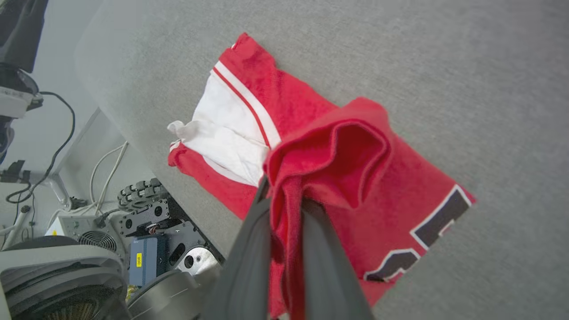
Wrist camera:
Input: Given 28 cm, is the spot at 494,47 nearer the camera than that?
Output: yes
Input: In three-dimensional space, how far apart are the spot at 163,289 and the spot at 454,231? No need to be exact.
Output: 42 cm
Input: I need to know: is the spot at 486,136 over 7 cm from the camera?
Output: yes
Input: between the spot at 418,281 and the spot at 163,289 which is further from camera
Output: the spot at 163,289
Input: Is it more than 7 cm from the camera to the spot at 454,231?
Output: yes
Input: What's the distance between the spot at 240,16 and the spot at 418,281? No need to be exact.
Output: 34 cm
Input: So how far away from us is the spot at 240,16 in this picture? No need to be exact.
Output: 28 cm
